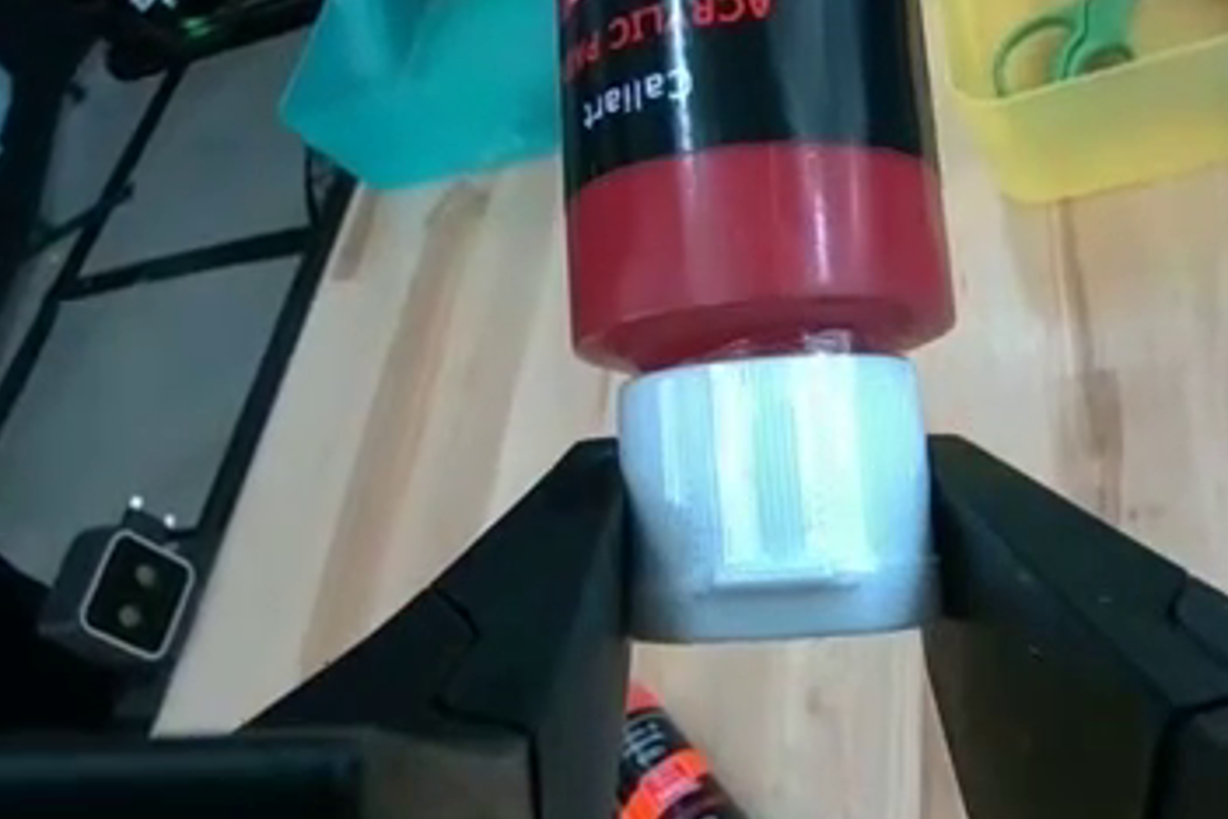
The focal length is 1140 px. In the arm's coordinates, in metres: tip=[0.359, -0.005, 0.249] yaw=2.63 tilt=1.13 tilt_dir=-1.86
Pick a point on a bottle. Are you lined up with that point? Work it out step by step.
Bottle: at (757, 246)
Going straight down, the gripper lands at: (796, 501)
Error right in the picture ≈ 0.010 m (as if seen from straight overhead; perspective puts the point's pixel left of the landing spot)
Error up in the picture ≈ 0.002 m
Picture right, in the arm's axes = (cos(yaw), sin(yaw)) = (cos(2.63), sin(2.63)) = (-0.872, 0.490)
Picture up, in the arm's axes = (-sin(yaw), cos(yaw)) = (-0.490, -0.872)
Move = error right × picture right + error up × picture up = 0.010 × (-0.872, 0.490) + 0.002 × (-0.490, -0.872) = (-0.010, 0.003) m
Target = tip + move = (0.359, -0.005) + (-0.010, 0.003) = (0.349, -0.002) m
Distance to move = √((-0.010)² + 0.003²) = 0.010 m
Lined up (within 0.02 m)? 0.010 < 0.02, so yes
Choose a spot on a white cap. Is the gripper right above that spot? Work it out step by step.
White cap: at (774, 442)
Going straight down, the gripper lands at: (796, 501)
Error right in the picture ≈ 0.006 m
Error up in the picture ≈ -0.009 m (as if seen from straight overhead; perspective puts the point's pixel above the landing spot)
Picture right, in the arm's axes = (cos(yaw), sin(yaw)) = (cos(2.63), sin(2.63)) = (-0.872, 0.490)
Picture up, in the arm's axes = (-sin(yaw), cos(yaw)) = (-0.490, -0.872)
Move = error right × picture right + error up × picture up = 0.006 × (-0.872, 0.490) + (-0.009) × (-0.490, -0.872) = (-0.001, 0.011) m
Target = tip + move = (0.359, -0.005) + (-0.001, 0.011) = (0.358, 0.006) m
Distance to move = √((-0.001)² + 0.011²) = 0.011 m
Lined up (within 0.02 m)? 0.011 < 0.02, so yes
